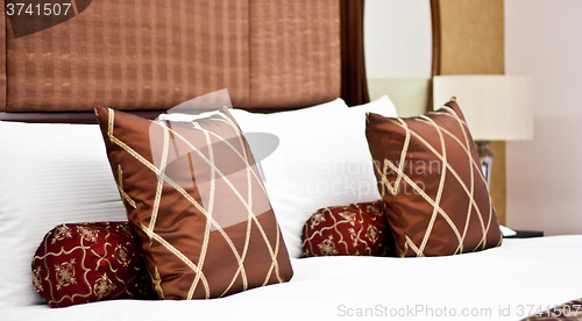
est. length of the brown pillow with diamond pattern near column 196, row 205: 51 cm
the white pillow near column 314, row 161 camera depth: 223 cm
the brown pillow with diamond pattern near column 196, row 205 depth estimate: 170 cm
depth of the table lamp: 295 cm
